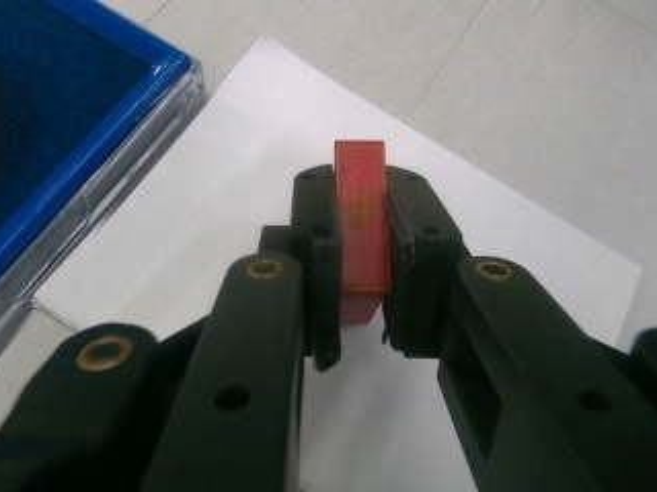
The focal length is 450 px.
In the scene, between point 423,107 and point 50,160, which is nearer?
point 50,160

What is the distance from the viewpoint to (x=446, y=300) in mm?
87

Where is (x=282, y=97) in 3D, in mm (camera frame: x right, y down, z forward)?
(-15, -48, 144)

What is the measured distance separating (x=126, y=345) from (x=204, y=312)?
56 mm

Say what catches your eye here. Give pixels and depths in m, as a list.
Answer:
- small red block (362, 232): 0.102 m

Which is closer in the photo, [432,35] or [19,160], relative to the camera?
[19,160]

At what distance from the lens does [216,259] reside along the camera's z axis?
0.125 metres

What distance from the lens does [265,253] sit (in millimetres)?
83

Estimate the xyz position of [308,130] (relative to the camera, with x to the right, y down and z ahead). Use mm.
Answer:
(-6, -37, 141)

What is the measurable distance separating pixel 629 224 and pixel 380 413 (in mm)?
104

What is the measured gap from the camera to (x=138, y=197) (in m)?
0.127

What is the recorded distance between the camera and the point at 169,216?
127 mm

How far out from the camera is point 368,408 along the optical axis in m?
0.118

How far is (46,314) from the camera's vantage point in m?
0.116

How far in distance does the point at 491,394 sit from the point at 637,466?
2.9cm

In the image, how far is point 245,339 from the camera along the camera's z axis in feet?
0.205

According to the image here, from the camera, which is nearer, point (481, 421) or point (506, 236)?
point (481, 421)

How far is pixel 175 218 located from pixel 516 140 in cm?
11.4
